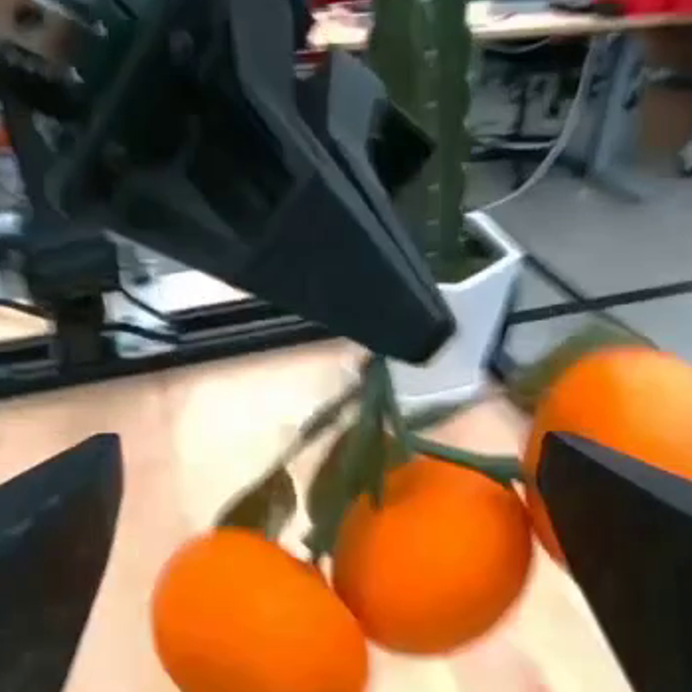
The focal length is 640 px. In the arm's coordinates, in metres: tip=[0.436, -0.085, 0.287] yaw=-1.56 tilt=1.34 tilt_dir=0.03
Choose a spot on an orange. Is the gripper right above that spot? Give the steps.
Orange: at (433, 552)
Where the gripper would land: (332, 557)
Gap right in the image ≈ 0.019 m
Gap up in the image ≈ -0.004 m
Image right, in the arm's axes = (cos(yaw), sin(yaw)) = (cos(-1.56), sin(-1.56)) = (0.011, -1.000)
Image up, in the arm's axes = (-sin(yaw), cos(yaw)) = (1.000, 0.011)
Move = gap right × image right + gap up × image up = 0.019 × (0.011, -1.000) + (-0.004) × (1.000, 0.011) = (-0.004, -0.019) m
Goal = tip + move = (0.436, -0.085) + (-0.004, -0.019) = (0.432, -0.104) m
Length of the move = √((-0.004)² + (-0.019)²) = 0.019 m
Lined up (within 0.02 m)? 0.019 < 0.02, so yes
